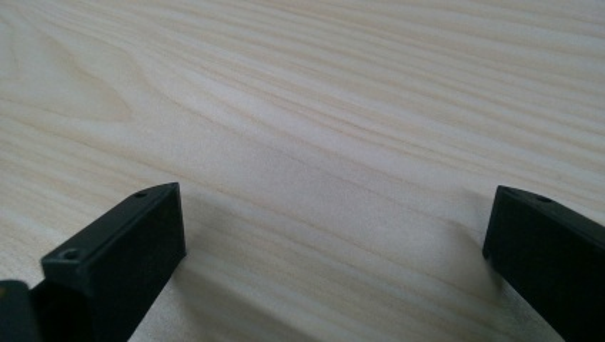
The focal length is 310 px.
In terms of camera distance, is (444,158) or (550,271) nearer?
(550,271)

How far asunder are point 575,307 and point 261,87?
0.119 metres

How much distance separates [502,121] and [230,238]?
11.5 centimetres

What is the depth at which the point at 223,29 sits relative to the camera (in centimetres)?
14.6

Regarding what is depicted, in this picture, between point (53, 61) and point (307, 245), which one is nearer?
point (307, 245)

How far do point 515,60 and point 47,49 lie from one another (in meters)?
0.210

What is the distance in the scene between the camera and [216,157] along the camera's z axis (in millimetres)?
119

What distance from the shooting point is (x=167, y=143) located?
0.400ft

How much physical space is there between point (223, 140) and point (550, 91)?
13.7 centimetres

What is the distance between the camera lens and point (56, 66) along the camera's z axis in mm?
136

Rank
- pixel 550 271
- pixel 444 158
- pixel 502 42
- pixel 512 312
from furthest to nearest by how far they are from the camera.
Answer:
pixel 502 42 → pixel 444 158 → pixel 512 312 → pixel 550 271

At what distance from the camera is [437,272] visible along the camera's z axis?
0.334 ft

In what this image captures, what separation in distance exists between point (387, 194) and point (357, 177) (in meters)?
0.012

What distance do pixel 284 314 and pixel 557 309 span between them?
0.070 m

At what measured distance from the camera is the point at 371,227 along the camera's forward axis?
0.353 ft

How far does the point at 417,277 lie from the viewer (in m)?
0.101

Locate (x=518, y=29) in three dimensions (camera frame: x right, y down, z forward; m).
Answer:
(0.101, -0.066, 0.144)

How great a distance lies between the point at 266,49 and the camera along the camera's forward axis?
5.55 inches

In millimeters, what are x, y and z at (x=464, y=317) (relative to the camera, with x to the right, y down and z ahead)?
(51, 46, 97)

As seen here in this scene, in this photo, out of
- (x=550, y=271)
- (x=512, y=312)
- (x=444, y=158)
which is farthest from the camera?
(x=444, y=158)

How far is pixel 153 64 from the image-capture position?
138mm

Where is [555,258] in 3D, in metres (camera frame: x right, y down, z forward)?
(0.055, 0.019, 0.066)

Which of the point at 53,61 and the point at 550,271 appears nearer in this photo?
the point at 550,271
